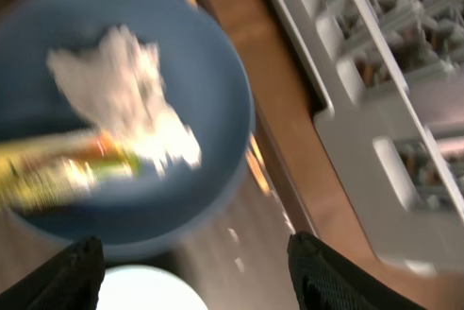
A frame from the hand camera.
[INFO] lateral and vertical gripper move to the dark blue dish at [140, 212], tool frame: left: 1.7 inches, then down: 3.4 inches
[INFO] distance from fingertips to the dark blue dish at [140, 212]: 6.2 inches
